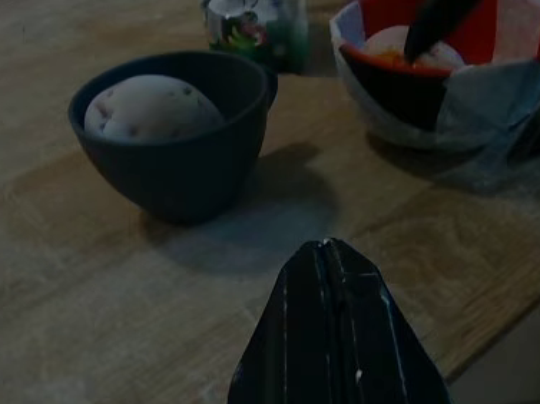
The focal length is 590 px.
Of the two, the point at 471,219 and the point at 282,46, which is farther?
the point at 282,46

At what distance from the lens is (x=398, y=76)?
295 millimetres

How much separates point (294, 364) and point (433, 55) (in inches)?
12.03

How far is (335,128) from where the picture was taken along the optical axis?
1.223 feet

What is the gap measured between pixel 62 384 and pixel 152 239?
89mm

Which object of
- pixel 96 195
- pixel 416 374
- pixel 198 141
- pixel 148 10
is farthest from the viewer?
pixel 148 10

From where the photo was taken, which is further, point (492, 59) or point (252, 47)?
point (252, 47)

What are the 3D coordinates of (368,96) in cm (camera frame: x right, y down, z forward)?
(5.4, -5.7, 31.6)

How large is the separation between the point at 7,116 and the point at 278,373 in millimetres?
419

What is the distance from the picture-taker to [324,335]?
0.08 m

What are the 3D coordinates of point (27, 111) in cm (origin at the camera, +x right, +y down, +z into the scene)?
(-18.0, -6.8, 43.9)

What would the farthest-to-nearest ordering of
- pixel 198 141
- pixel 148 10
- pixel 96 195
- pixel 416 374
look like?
pixel 148 10
pixel 96 195
pixel 198 141
pixel 416 374

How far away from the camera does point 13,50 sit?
0.54m

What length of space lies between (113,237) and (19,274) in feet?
0.16

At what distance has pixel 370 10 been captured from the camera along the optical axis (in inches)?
13.93

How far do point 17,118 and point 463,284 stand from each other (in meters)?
0.34

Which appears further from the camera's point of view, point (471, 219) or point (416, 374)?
point (471, 219)

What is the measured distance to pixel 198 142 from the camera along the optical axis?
0.26 meters

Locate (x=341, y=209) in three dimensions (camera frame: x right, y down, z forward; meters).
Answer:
(0.038, 0.004, 0.308)

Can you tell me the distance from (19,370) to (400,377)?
214mm

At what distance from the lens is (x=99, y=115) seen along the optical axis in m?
0.28

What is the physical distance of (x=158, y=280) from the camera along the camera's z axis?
278mm

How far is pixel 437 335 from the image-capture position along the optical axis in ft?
0.79
